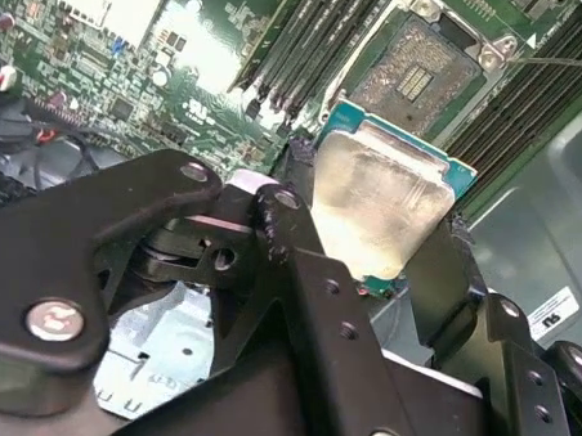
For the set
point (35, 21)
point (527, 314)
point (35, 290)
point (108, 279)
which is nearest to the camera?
point (35, 290)

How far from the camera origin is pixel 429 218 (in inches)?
5.74

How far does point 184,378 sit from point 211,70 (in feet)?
0.617

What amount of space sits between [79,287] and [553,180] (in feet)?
0.917

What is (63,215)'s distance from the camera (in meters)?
0.079

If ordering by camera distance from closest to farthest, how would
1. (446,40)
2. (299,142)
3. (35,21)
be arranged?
(299,142), (446,40), (35,21)

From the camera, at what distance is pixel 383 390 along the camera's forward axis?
6.9cm

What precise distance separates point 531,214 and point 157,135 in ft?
0.749

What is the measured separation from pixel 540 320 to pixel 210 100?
0.713 feet

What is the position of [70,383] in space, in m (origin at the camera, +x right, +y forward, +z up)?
(-0.025, 0.060, -0.019)

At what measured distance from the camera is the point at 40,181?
0.340 metres

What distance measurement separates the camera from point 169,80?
0.993 feet

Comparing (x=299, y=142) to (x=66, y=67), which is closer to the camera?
(x=299, y=142)

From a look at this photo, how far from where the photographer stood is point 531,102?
0.286 m

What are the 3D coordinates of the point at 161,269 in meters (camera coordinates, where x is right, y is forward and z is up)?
(-0.025, 0.101, -0.010)

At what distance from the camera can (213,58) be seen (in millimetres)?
294

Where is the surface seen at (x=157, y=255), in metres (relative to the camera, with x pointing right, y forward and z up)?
(-0.026, 0.101, -0.007)

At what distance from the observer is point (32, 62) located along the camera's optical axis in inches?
12.01

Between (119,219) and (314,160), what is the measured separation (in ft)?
0.216

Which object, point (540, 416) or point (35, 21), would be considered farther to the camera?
point (35, 21)

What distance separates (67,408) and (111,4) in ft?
0.853

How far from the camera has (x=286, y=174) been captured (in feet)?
0.443

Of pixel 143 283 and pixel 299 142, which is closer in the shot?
pixel 143 283
